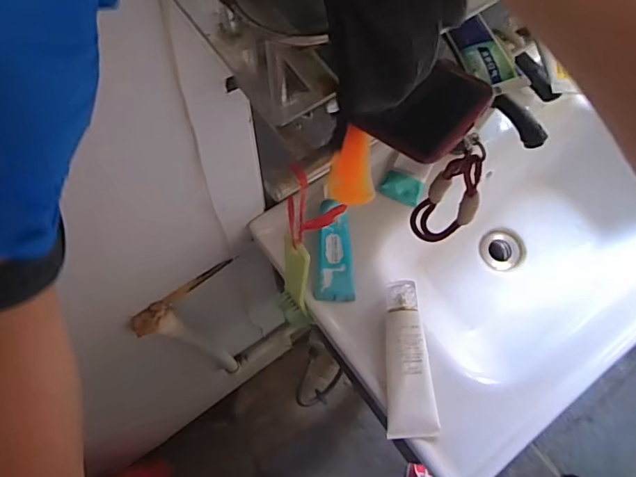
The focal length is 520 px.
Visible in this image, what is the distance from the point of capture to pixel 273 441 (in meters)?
1.358

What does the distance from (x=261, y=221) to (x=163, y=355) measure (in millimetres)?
720

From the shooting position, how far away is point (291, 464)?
4.435 ft

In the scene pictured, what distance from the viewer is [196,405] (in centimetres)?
128.5

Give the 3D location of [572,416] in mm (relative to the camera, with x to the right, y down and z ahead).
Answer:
(677, 473, 1372)

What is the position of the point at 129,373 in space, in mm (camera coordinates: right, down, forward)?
(-432, 308, 1178)

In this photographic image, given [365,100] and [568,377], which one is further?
[568,377]

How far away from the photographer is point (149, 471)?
3.998 feet

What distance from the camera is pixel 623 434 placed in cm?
131.5

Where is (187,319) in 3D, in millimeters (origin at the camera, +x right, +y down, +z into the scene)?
(-226, 141, 894)

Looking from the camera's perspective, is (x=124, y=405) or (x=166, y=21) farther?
(x=124, y=405)

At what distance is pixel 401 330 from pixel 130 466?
3.051 ft

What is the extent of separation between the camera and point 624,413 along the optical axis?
1.328 metres

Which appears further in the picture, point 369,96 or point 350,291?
point 350,291

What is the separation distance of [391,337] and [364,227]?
0.475ft

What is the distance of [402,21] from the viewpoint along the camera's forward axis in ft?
0.783

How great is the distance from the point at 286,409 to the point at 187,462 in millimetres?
278

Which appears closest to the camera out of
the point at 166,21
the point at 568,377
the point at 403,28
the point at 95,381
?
the point at 403,28

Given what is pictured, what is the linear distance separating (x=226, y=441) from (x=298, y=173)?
1.126 metres

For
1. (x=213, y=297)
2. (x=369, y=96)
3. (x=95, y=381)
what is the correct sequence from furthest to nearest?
(x=95, y=381), (x=213, y=297), (x=369, y=96)

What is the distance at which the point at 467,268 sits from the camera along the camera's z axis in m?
0.754

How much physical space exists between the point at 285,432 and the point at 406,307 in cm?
91.0

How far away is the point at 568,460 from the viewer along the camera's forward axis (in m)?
1.328
